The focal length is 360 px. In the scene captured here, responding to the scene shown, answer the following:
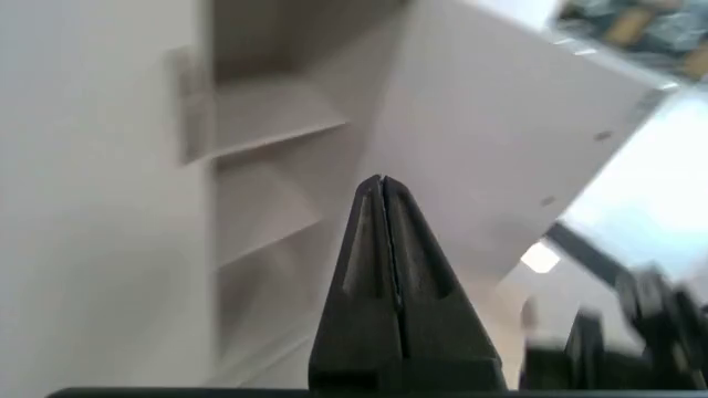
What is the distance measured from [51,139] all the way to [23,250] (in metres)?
0.092

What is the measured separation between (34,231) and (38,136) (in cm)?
7.7

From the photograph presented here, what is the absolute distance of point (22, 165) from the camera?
237mm

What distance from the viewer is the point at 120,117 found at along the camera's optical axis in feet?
0.868

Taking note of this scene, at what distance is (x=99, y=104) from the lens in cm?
25.0

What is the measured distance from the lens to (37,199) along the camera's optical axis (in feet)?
0.836

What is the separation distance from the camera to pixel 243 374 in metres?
0.724

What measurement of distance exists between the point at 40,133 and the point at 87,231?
9.3 cm

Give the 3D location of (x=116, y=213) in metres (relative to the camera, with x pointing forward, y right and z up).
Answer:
(0.306, -0.200, -0.008)

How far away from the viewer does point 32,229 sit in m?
0.264

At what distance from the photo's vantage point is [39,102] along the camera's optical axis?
225 mm

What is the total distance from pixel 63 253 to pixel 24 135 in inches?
4.22

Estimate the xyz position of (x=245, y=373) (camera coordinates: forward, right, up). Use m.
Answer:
(0.724, -0.216, -0.339)

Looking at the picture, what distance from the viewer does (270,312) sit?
2.704ft

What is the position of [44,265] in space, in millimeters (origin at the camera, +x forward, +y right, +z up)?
(285, -244, -49)

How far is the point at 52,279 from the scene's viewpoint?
0.296 metres

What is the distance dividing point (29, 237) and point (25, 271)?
33mm

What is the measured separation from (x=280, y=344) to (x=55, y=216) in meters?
0.596
